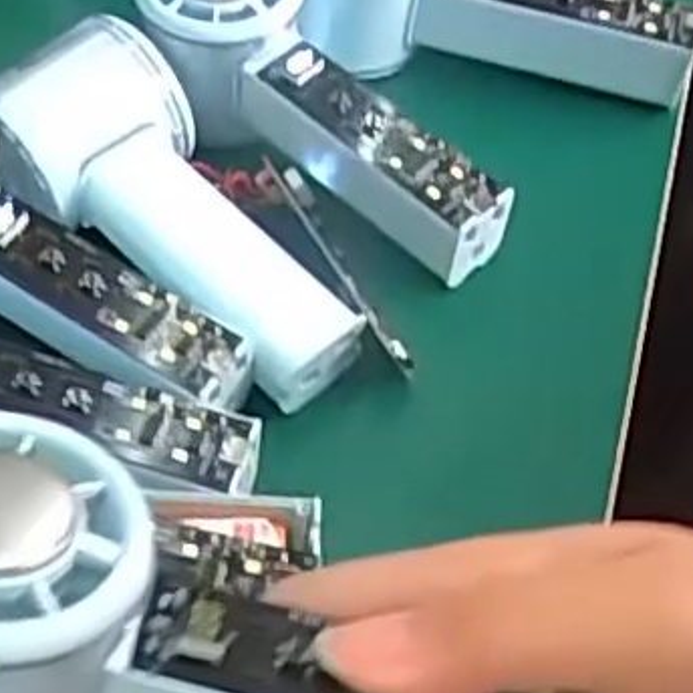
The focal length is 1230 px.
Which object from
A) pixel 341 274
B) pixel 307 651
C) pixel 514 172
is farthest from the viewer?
pixel 514 172

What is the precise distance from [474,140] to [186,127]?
11.1cm

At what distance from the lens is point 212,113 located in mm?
427

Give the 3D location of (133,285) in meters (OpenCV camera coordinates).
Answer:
(-0.062, -0.018, 0.357)

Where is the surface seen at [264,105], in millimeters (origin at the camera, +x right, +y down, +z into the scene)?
(-28, -82, 417)

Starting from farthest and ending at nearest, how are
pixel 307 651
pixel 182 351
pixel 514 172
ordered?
1. pixel 514 172
2. pixel 182 351
3. pixel 307 651

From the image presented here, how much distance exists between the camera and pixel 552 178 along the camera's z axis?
0.45 m

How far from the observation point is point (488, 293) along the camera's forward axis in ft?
1.34

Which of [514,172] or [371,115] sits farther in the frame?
[514,172]

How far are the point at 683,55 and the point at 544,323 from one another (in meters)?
0.11

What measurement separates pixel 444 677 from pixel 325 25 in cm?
28.5

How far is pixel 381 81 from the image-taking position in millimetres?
470

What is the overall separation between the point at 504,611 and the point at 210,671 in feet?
0.18

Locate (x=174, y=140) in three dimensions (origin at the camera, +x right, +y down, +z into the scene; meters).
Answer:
(-0.057, -0.068, 0.402)

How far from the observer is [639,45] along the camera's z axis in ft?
1.44

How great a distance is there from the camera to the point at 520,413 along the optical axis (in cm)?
38.8

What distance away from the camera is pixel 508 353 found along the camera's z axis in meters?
0.40

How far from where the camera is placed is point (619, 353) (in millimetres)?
401

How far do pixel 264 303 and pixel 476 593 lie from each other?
16.2 cm

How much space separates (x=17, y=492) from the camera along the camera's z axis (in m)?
0.22

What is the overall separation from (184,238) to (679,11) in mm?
196

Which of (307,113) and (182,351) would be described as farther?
(307,113)

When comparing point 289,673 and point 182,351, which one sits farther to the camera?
point 182,351
